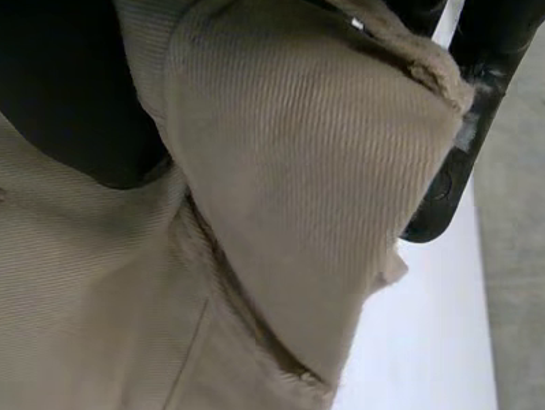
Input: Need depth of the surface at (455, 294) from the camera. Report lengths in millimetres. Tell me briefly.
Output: Looks like 564mm.
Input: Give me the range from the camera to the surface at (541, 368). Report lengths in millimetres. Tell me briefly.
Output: 585mm or so.
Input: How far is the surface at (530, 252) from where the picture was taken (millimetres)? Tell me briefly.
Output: Estimated at 630mm.
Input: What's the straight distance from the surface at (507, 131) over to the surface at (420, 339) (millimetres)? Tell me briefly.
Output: That's roughly 344mm.
